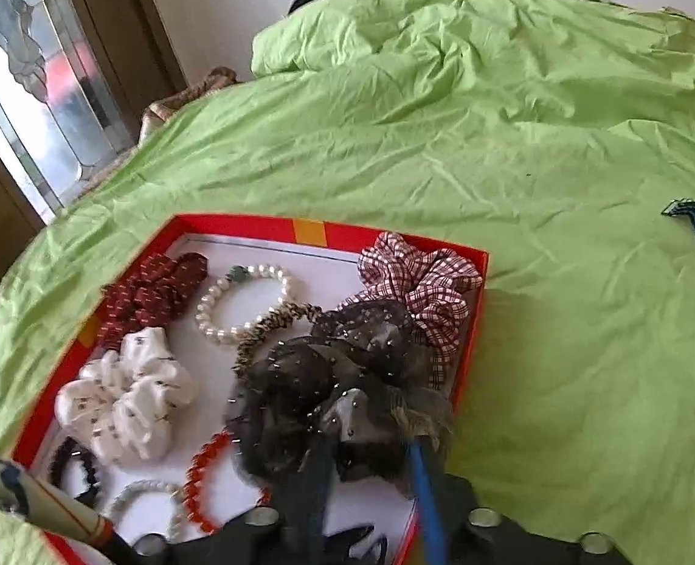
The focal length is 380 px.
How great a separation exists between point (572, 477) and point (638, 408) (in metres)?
0.058

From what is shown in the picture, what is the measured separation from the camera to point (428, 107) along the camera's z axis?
41.7 cm

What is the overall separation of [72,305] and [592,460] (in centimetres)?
43.6

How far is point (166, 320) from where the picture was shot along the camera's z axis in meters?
0.235

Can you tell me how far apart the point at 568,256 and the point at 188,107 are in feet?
1.921

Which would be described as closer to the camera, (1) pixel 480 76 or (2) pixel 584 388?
(2) pixel 584 388

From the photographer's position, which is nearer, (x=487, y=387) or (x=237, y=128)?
(x=487, y=387)

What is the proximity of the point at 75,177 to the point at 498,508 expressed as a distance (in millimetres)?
1143

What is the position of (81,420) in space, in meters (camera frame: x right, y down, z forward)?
(-0.164, 0.074, 0.172)

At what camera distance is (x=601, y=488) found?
0.126 meters

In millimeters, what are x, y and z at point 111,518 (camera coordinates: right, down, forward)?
(-142, 128, 152)

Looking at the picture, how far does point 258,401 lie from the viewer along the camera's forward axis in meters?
0.126

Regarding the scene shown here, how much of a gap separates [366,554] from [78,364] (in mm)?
250

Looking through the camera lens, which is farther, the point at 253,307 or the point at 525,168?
the point at 525,168

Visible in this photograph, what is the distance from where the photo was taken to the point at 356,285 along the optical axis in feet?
0.783

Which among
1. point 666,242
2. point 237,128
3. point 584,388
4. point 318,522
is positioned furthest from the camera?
point 237,128

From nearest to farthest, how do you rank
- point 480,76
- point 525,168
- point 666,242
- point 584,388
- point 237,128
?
point 584,388 → point 666,242 → point 525,168 → point 480,76 → point 237,128

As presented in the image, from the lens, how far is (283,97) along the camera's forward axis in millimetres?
443

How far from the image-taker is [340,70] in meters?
0.427

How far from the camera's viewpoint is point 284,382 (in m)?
0.128

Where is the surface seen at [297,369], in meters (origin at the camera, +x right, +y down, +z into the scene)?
(-0.018, 0.031, 0.130)

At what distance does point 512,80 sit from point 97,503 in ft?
1.792

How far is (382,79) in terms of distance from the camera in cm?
41.4
